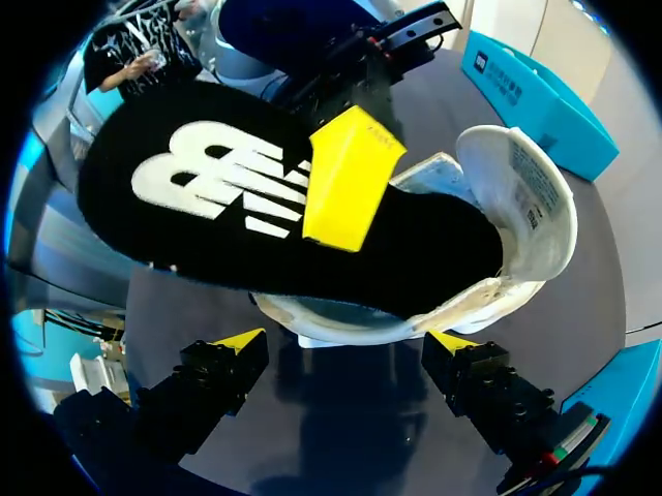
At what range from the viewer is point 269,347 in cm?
18.4

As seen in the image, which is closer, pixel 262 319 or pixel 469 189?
pixel 469 189

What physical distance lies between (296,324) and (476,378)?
0.083 meters

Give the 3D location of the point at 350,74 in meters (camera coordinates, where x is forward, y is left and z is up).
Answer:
(0.063, -0.002, 0.069)

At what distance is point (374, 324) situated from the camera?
108 millimetres

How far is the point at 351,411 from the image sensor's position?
0.161 meters

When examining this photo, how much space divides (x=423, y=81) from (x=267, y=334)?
0.518 meters

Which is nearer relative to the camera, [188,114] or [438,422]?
[188,114]

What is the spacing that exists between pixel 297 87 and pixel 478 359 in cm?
15.2

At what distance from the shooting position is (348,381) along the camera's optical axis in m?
0.171

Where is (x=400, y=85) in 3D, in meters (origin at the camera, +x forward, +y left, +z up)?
(0.317, -0.106, 0.327)

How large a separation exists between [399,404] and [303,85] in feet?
0.817

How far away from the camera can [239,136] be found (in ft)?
0.148

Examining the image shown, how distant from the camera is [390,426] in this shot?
15.4 cm

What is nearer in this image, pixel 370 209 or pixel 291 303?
pixel 370 209

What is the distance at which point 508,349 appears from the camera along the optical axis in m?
0.167

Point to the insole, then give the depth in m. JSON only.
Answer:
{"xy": [259, 207], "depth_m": 0.050}

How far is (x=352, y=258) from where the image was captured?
69 mm
